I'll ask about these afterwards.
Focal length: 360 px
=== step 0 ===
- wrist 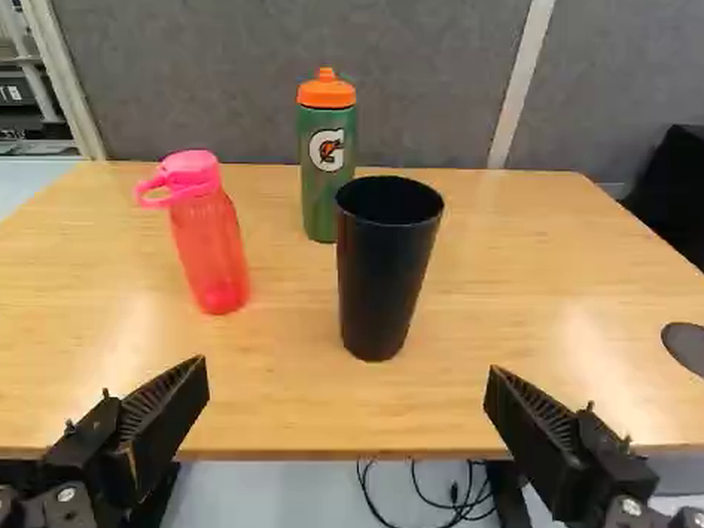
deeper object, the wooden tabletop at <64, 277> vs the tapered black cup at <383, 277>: The wooden tabletop.
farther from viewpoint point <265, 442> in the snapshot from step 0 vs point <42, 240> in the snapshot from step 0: Point <42, 240> in the snapshot from step 0.
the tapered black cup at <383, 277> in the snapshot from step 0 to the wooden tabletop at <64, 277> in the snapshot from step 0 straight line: 435 mm.
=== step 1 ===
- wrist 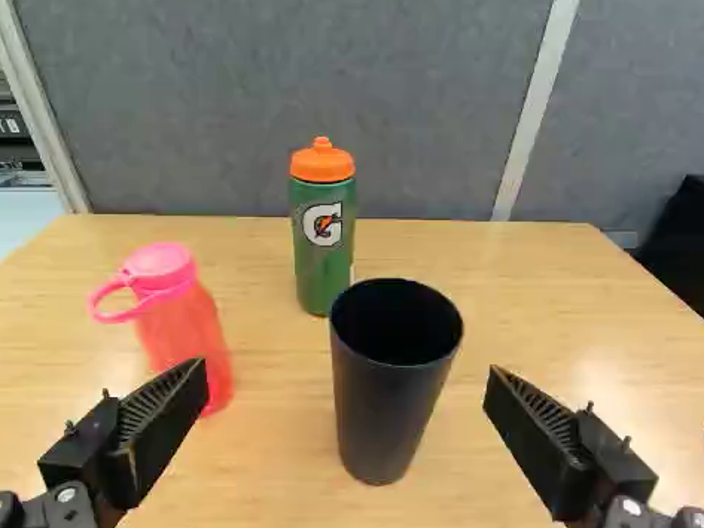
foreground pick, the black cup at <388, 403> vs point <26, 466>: The black cup at <388, 403>.
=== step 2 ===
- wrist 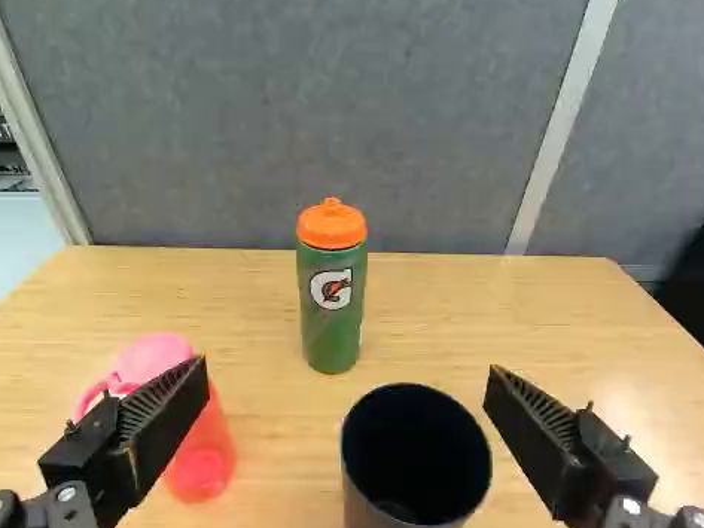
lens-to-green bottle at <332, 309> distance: 383 mm.
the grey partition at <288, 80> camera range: 562 mm.
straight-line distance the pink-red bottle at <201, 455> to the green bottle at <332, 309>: 184 mm.
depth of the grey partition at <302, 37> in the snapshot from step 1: 590 mm.
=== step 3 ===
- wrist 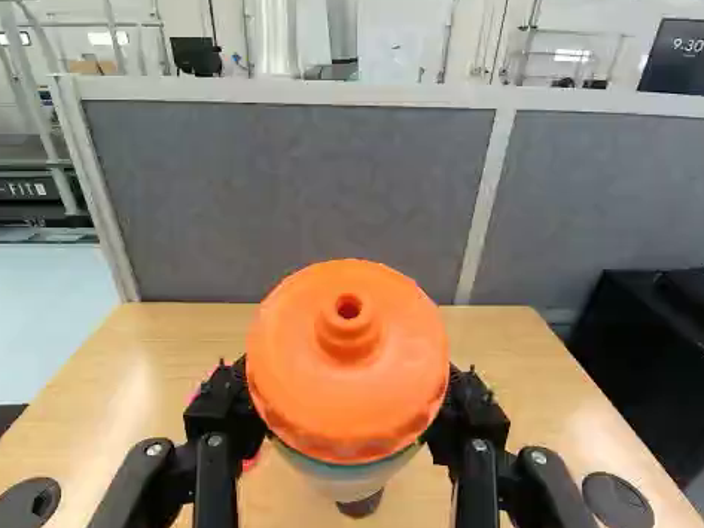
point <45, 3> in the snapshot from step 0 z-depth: 603 mm.
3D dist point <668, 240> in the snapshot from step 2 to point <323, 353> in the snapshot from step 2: 763 mm.
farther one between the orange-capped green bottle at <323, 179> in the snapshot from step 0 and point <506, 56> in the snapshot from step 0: Point <506, 56> in the snapshot from step 0.
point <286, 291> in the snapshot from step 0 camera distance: 452 mm.
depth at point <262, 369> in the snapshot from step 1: 402 mm.
